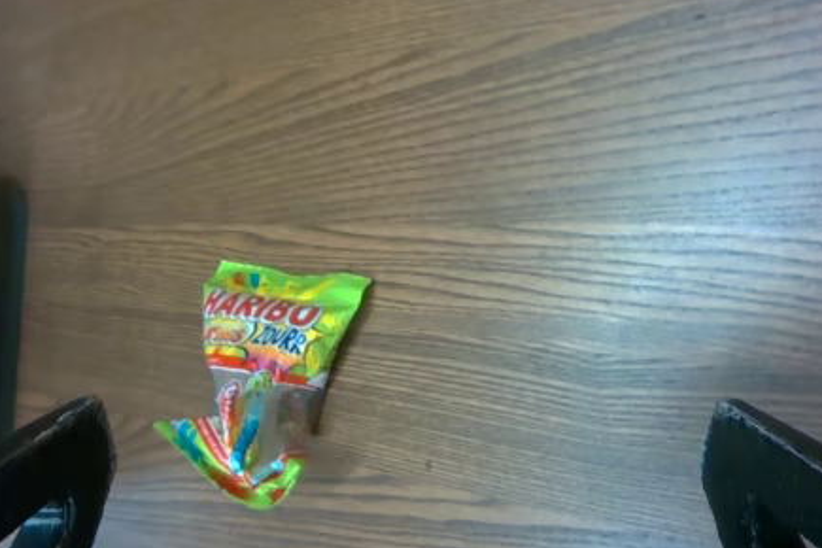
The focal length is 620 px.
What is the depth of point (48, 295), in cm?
60.2
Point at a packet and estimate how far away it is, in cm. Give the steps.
Pixel: (278, 314)
Opposite edges: (215, 482), (290, 274)
Apparent size = √((290 - 215)² + (482 - 274)²) = 221 px
Physical size ≈ 14.5 cm
Depth = focal length · physical size / apparent size = 620 · 14.5 / 221 = 40.7 cm
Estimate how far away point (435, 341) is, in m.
0.392
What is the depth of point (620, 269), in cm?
34.2
